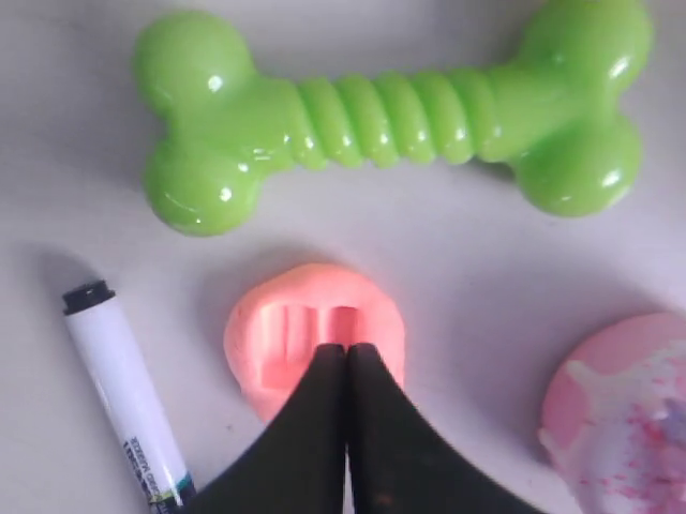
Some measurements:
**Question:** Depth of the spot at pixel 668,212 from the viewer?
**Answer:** around 165 millimetres

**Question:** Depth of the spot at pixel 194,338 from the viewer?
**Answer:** around 172 millimetres

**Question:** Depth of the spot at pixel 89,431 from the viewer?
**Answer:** around 178 millimetres

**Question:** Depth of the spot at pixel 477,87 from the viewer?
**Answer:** around 134 millimetres

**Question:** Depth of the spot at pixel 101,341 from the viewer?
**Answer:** around 160 millimetres

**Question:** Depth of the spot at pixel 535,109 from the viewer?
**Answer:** around 134 millimetres

